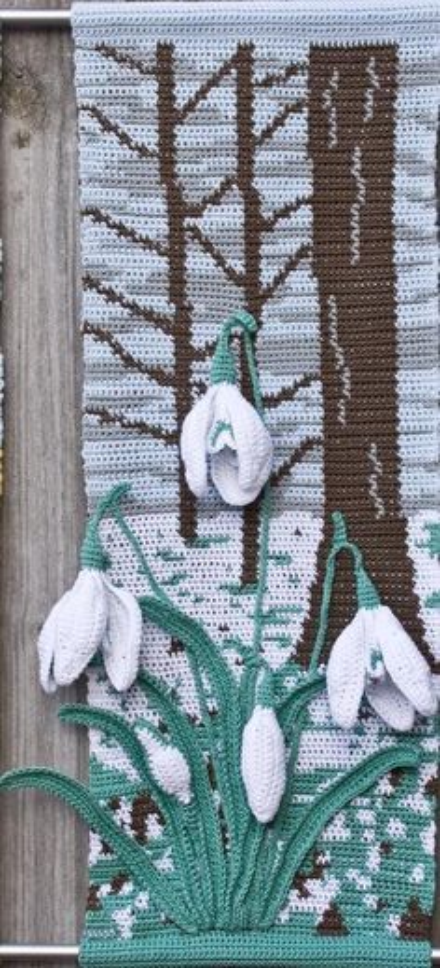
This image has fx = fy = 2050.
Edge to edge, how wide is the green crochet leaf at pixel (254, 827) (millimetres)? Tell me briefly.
21mm
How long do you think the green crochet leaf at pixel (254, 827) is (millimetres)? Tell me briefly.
Around 150mm long.
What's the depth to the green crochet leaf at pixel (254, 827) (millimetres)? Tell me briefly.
Close to 1165mm.
